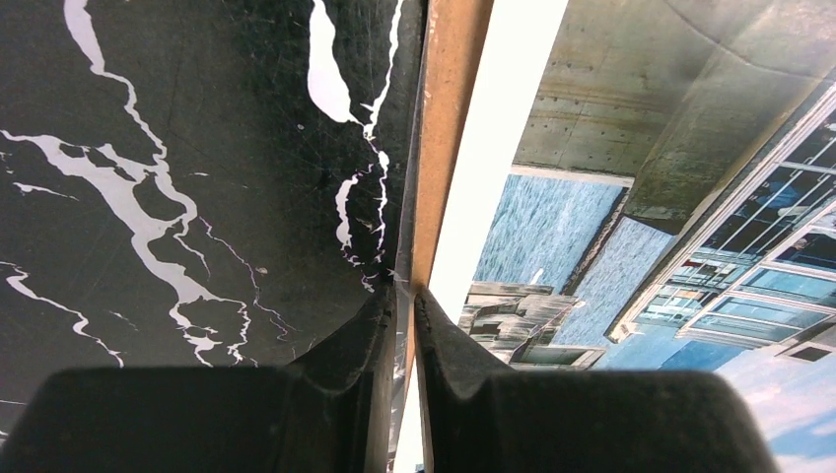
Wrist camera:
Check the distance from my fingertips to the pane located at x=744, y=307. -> The fingertips are 152 mm from the pane located at x=744, y=307.
